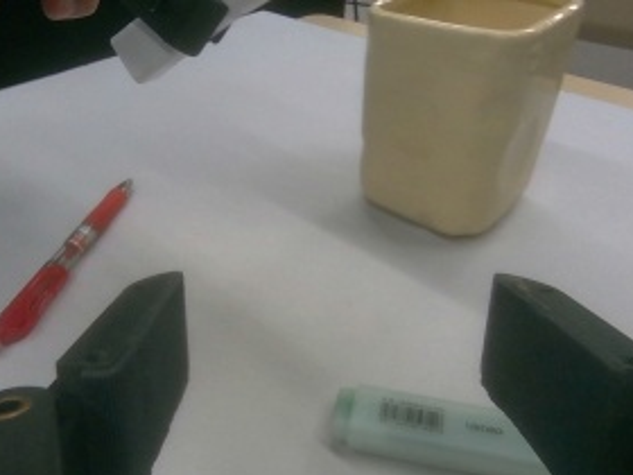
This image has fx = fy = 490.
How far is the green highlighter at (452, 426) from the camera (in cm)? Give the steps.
Physical size ~ 2.3 cm
Opposite edges: (444, 468), (458, 404)
Size in pixels = sqrt((458 - 444)**2 + (468 - 404)**2) = 66 px
Distance = focal length * physical size / size in pixels = 490 * 2.3 / 66 = 17.1 cm
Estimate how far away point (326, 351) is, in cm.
22.3
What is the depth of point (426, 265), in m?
0.26
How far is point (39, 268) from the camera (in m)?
0.28
